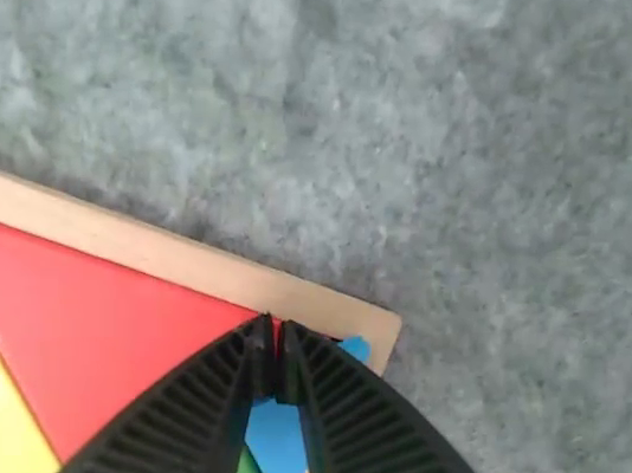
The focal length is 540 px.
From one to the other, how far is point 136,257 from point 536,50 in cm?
11.1

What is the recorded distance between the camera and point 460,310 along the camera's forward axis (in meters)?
0.146

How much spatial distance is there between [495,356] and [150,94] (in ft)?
0.372

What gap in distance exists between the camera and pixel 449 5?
135mm

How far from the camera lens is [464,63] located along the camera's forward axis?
0.137 m

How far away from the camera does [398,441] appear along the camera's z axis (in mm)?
89

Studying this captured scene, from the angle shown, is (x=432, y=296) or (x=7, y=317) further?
(x=432, y=296)

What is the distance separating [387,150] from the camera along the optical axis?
13.8cm

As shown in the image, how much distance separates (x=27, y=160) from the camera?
0.422 ft

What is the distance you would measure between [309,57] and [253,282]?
57 mm

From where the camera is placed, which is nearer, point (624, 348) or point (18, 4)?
point (18, 4)

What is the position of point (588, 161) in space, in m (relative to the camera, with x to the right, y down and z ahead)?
(0.071, -0.020, 0.144)

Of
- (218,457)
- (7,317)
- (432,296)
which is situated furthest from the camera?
(432,296)

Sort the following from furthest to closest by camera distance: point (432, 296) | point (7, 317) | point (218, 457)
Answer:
point (432, 296) > point (7, 317) > point (218, 457)

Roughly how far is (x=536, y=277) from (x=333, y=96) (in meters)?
0.073

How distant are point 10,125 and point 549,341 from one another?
15.0 centimetres

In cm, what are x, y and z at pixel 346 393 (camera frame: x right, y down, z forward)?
(0.6, 3.0, 10.1)

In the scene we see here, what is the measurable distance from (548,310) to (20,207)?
0.135 meters

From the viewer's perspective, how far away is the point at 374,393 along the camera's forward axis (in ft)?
0.327

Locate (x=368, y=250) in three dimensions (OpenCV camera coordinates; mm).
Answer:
(14, 4, 141)

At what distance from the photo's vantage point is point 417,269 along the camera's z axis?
5.63 inches

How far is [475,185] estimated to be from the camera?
14.2cm
